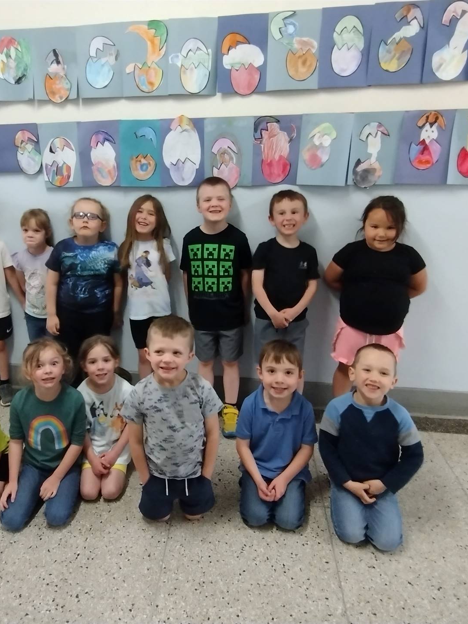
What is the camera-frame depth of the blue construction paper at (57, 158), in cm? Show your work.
Edges: (57, 122), (62, 187)
Actual size across the view: about 28.6 cm
Size in pixels = sqrt((62 - 57)^2 + (187 - 122)^2) = 65 px
Focal length: about 470 px
Distance from the camera = focal length * actual size / size in pixels = 470 * 28.6 / 65 = 206.8 cm
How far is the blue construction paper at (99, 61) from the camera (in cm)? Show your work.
Edges: (99, 24), (101, 98)
Actual size across the view: about 30.2 cm
Size in pixels = sqrt((101 - 99)^2 + (98 - 24)^2) = 74 px
Distance from the camera = focal length * actual size / size in pixels = 470 * 30.2 / 74 = 191.8 cm
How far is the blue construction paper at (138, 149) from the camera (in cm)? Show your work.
Edges: (140, 120), (140, 187)
Actual size across the view: about 28.6 cm
Size in pixels = 187 - 120 = 67 px
Distance from the camera = focal length * actual size / size in pixels = 470 * 28.6 / 67 = 200.6 cm
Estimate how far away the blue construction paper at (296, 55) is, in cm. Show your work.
Edges: (295, 10), (291, 89)
Actual size across the view: about 30.0 cm
Size in pixels = sqrt((295 - 291)^2 + (89 - 10)^2) = 79 px
Distance from the camera = focal length * actual size / size in pixels = 470 * 30.0 / 79 = 178.5 cm
